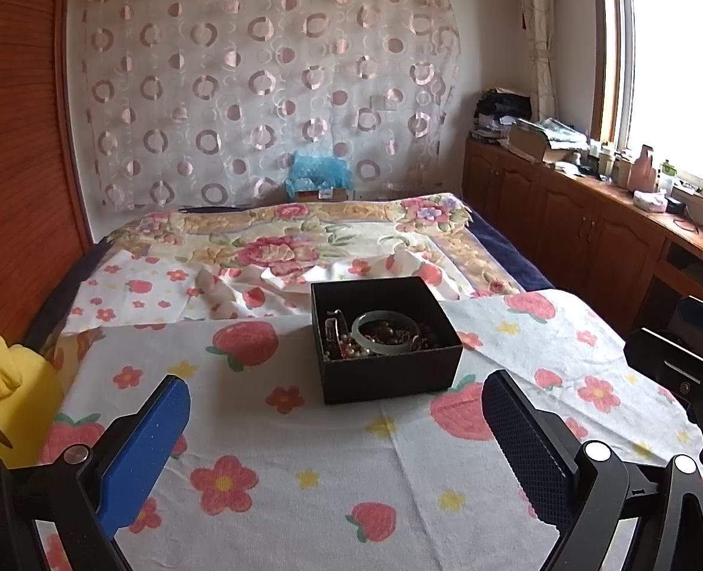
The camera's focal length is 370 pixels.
### What is the direct line distance between the point at column 427, row 475 and the point at column 629, row 330? Give it in cm. Number only.
139.3

### what depth is the point at column 80, row 315 at
Give it in cm. Number only.
67.8

### i need the depth for the point at column 427, row 475
Give it in cm. Number only.
26.1

